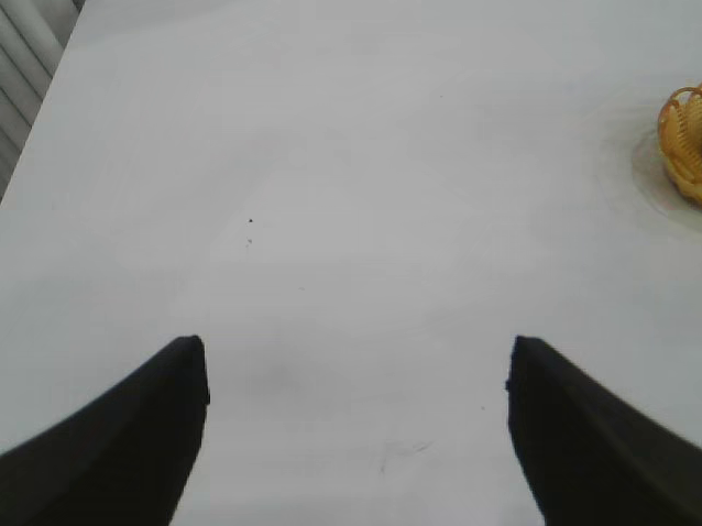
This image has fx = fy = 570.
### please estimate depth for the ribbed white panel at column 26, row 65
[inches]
26.4 inches.

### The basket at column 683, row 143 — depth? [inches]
16.2 inches.

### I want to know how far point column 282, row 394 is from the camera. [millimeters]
367 millimeters.

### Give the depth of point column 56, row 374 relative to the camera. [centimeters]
38.1 centimeters.

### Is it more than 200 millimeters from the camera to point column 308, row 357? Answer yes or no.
Yes.

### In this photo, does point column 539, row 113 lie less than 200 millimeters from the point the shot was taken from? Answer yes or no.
No.

